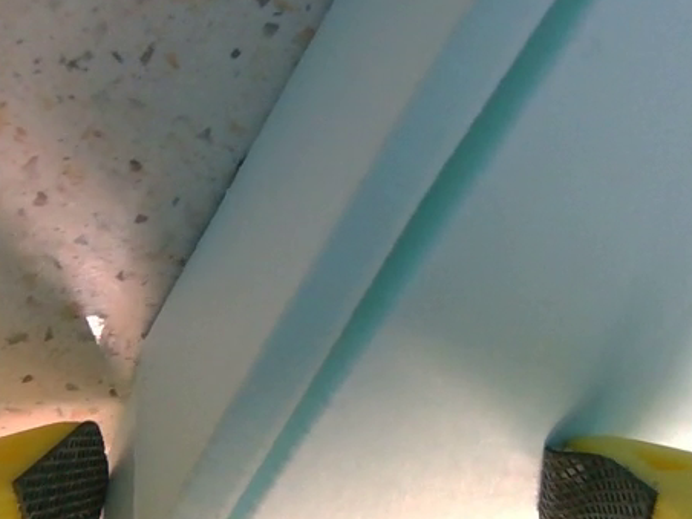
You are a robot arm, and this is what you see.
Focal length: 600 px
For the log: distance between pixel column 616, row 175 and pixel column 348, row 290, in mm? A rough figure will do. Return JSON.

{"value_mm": 32}

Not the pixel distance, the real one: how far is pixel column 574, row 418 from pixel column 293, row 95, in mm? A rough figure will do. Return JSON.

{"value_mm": 61}

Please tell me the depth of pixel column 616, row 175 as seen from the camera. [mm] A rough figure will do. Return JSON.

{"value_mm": 65}

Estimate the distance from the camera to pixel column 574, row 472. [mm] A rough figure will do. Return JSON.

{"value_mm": 90}

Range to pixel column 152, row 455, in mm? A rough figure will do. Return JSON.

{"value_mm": 77}

